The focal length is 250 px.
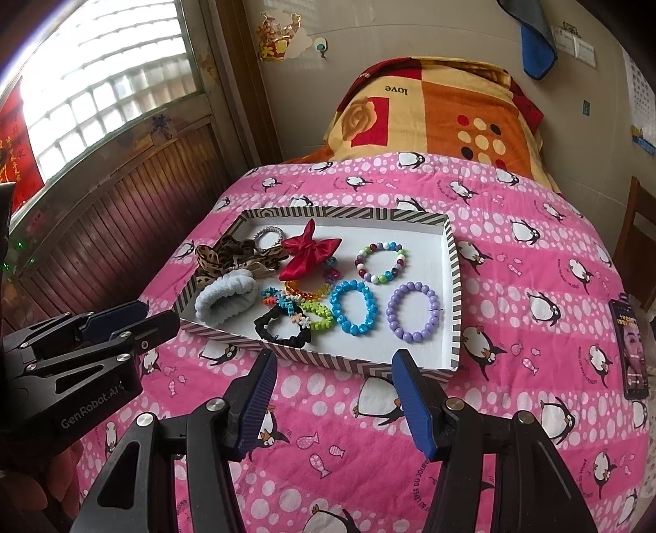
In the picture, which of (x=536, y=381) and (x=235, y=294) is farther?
(x=235, y=294)

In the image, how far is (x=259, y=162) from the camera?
74.5 centimetres

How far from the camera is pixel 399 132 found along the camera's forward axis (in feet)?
1.46

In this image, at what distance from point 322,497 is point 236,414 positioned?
160mm

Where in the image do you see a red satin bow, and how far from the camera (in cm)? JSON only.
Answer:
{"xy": [310, 254], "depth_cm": 30.1}

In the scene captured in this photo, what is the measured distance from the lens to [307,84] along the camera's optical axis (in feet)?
1.92

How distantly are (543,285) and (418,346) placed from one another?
20.9cm

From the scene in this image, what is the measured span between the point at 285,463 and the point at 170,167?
64.2 centimetres

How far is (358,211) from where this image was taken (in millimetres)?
353

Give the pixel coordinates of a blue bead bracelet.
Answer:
(355, 312)

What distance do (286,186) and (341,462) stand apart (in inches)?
18.84

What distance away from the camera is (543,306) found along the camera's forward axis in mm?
235

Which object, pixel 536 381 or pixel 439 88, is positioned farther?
pixel 439 88

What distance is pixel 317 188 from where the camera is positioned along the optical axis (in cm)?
45.3

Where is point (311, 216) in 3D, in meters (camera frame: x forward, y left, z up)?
(0.381, 0.030, 0.115)

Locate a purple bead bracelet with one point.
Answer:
(412,312)

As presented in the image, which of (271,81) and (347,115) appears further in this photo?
(271,81)

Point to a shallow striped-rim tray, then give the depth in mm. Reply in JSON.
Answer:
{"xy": [455, 295], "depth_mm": 237}

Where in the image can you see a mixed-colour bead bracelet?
(381, 263)

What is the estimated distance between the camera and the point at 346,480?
0.551 ft

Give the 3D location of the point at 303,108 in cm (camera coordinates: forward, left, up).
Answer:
(65.5, 8.8, 58.8)

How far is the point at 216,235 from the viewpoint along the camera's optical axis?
1.367 feet

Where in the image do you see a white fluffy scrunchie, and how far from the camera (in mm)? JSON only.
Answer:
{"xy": [224, 295], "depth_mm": 277}
